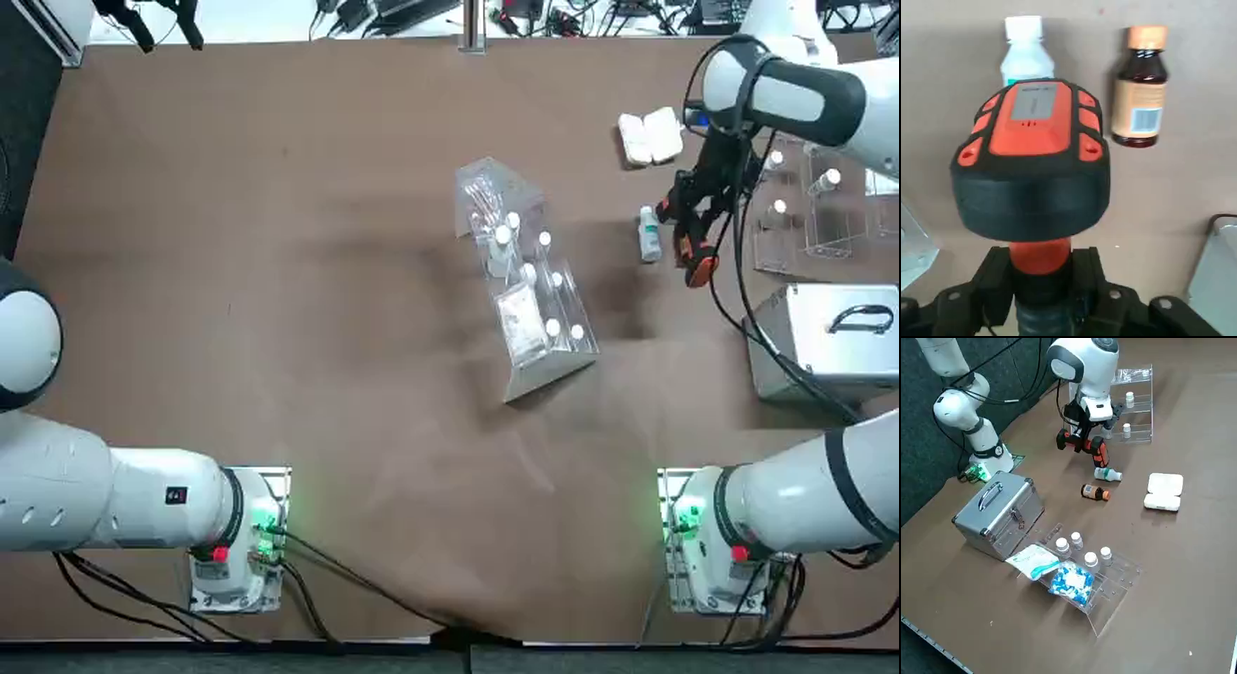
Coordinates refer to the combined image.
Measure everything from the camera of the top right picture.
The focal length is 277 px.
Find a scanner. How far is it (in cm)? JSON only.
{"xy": [1031, 163], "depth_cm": 8.5}
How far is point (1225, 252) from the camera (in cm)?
31.4
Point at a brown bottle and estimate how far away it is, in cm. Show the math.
Position in the image: (1140, 89)
Endpoints: (1131, 147), (1148, 26)
Size in the image = √((1148 − 1131)² + (147 − 26)²) = 122 px
Actual size ≈ 9.8 cm
Depth = focal length × actual size ÷ size in the image = 277 × 9.8 ÷ 122 = 22.3 cm
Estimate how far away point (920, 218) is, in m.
0.36
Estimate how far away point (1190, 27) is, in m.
0.23
